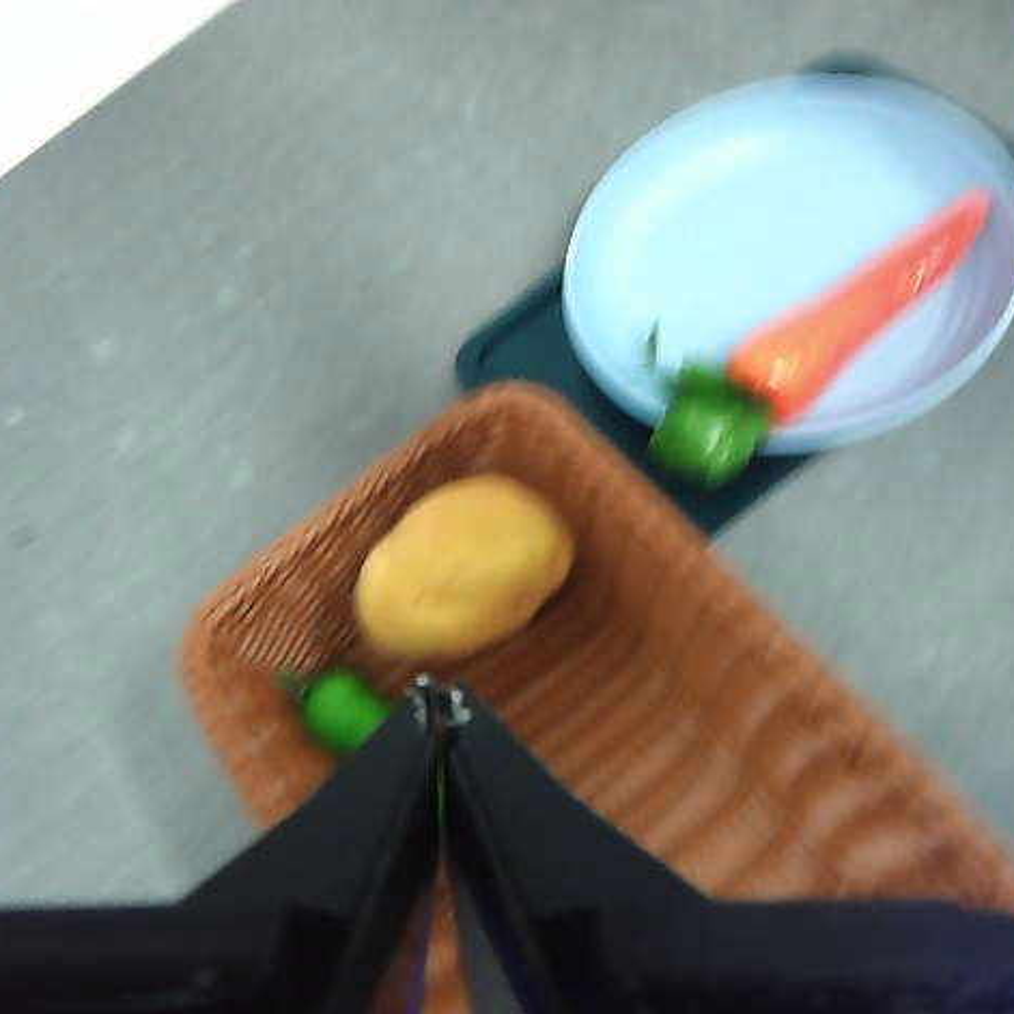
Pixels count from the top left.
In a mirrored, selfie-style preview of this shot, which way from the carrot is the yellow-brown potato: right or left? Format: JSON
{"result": "right"}
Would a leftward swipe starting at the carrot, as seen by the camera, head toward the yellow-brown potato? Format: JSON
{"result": "yes"}
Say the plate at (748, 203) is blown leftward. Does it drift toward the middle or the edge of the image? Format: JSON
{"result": "the middle"}
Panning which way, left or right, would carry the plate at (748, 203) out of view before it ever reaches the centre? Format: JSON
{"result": "left"}
